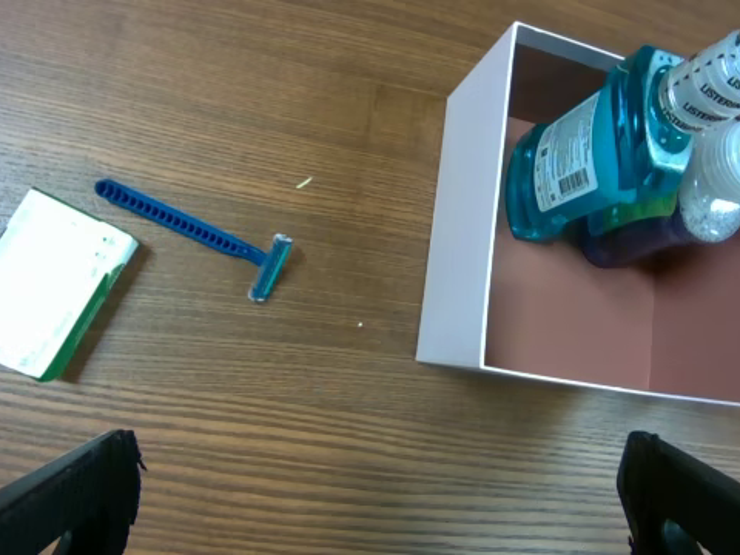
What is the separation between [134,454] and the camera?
0.311 ft

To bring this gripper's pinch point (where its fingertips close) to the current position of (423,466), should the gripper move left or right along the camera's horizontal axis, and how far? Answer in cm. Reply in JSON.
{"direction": "right", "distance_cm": 3.3}

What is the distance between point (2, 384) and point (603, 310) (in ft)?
1.262

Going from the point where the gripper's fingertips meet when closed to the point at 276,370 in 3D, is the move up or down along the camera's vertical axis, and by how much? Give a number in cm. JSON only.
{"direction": "down", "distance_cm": 2.3}

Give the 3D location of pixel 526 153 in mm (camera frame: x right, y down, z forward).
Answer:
(104, -82, 330)

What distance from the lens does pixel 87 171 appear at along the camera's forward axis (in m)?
0.295

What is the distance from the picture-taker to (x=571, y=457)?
0.345 meters

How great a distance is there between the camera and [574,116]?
282 mm

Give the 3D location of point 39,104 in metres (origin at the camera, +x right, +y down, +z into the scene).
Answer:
(-0.193, -0.101, 0.293)

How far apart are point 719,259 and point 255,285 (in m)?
0.307

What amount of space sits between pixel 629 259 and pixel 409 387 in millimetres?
179

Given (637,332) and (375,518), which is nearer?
(375,518)

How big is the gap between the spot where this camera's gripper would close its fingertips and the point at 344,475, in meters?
0.230

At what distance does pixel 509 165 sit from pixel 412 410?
7.13 inches

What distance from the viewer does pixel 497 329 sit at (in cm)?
34.2

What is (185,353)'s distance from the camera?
0.966 feet

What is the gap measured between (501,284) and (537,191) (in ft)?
0.227

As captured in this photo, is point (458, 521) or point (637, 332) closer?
point (458, 521)

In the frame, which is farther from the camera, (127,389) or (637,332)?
(637,332)

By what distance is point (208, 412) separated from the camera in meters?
0.293

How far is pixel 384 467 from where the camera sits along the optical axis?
313 mm

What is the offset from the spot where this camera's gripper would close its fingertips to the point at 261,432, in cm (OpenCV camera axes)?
(-6.6, 5.8, 20.4)

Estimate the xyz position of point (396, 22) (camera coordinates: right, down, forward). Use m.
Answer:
(0.020, -0.183, 0.357)

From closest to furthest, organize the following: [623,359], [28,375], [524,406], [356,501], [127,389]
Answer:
[28,375]
[127,389]
[356,501]
[524,406]
[623,359]

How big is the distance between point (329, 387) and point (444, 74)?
0.771 ft

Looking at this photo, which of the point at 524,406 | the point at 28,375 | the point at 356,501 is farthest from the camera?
the point at 524,406

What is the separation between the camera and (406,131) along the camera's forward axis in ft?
1.140
